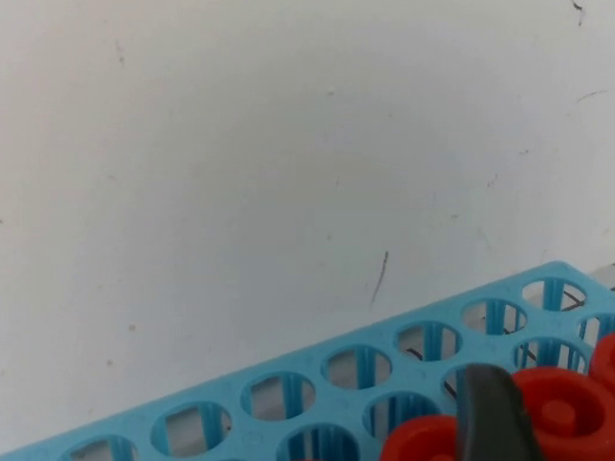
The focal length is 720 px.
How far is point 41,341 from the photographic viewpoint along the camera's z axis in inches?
10.33

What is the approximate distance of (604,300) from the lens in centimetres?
29.2

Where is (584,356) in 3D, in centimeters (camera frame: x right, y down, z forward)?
(10.2, 4.6, 26.3)

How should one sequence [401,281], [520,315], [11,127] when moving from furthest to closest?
[401,281], [520,315], [11,127]

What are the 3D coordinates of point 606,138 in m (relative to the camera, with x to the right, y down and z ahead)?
(0.153, -0.047, 0.366)

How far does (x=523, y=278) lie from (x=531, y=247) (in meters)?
0.063

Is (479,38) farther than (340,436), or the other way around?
(479,38)

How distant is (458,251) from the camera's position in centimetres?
34.5

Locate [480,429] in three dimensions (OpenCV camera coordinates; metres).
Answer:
(0.021, 0.025, 0.089)

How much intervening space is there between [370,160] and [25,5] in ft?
0.462

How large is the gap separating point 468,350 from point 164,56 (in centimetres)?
15.2

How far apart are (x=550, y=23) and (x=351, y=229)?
12.8cm

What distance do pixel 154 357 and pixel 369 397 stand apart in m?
0.090

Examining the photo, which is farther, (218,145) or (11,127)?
(218,145)

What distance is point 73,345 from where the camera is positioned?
0.882 feet

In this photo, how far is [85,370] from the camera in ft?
0.902

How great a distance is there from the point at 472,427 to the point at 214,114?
0.190 m

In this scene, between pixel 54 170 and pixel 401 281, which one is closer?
pixel 54 170

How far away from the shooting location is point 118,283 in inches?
10.52

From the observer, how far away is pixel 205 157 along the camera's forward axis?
0.866 feet

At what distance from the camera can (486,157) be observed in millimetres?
330

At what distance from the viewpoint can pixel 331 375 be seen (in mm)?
277

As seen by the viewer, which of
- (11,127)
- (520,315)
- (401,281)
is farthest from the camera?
(401,281)
